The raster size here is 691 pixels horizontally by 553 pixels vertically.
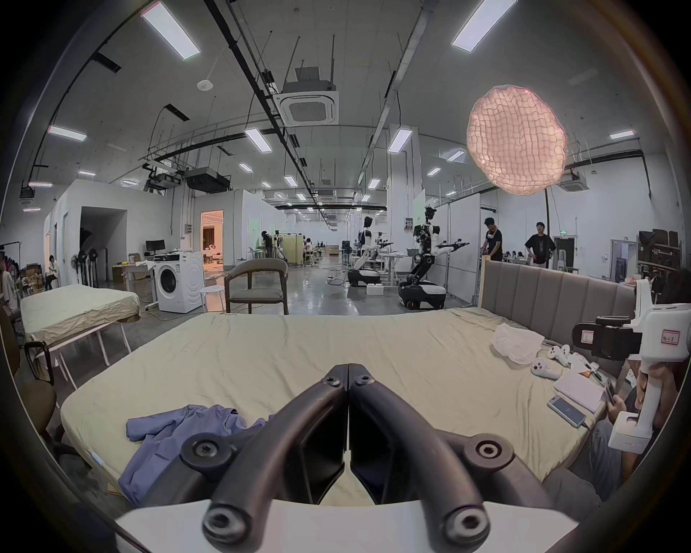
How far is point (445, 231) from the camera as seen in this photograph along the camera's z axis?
12.169 feet

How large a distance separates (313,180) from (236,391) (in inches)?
357.64

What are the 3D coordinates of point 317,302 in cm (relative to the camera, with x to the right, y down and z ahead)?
(-47.9, 42.2, 337.6)

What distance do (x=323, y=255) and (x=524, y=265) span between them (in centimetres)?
741.9

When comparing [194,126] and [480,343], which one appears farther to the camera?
[194,126]

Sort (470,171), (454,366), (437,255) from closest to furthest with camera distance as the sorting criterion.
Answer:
(454,366)
(437,255)
(470,171)

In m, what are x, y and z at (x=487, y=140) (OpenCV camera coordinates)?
(1.095, -1.056, 1.091)

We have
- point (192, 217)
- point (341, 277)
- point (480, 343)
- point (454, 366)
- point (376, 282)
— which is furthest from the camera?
point (192, 217)

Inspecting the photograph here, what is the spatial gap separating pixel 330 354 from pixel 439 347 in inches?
18.45

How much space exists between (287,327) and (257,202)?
8036mm

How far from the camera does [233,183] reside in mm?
7258

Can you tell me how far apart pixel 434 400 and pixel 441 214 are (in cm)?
407.6

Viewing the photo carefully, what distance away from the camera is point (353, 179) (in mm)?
8251

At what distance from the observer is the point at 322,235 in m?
8.058

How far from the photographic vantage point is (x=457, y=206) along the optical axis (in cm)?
318.6

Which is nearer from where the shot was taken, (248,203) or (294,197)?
(248,203)

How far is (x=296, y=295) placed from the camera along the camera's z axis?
150.80 inches

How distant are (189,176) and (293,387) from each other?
25.047ft

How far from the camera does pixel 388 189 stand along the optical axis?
20.843 feet

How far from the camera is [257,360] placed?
0.687 m

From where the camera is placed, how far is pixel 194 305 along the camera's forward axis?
248.5cm

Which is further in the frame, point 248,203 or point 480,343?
point 248,203

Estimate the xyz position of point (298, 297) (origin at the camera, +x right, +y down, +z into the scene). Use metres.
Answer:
(-0.870, 0.375, 3.645)
